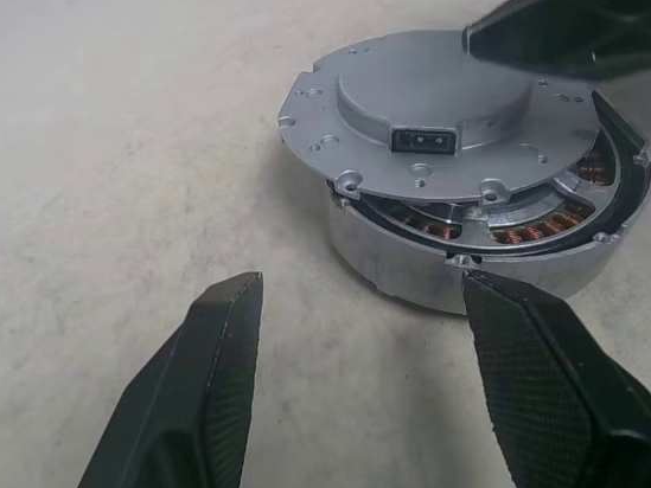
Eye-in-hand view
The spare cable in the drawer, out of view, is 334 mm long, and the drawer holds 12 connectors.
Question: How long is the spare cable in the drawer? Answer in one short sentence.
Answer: The spare cable is 334 mm long.

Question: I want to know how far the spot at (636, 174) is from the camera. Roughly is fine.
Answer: About 12 cm.

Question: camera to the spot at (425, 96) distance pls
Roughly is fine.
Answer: About 12 cm.

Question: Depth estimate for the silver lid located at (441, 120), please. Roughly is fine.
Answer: About 12 cm.

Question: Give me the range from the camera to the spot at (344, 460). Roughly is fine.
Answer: About 10 cm.

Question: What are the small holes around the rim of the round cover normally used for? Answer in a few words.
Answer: Taking screws to fasten it

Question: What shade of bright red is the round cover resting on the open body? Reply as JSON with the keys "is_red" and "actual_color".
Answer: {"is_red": false, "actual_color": "silver grey"}

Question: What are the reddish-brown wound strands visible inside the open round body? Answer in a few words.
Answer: Copper wire coils

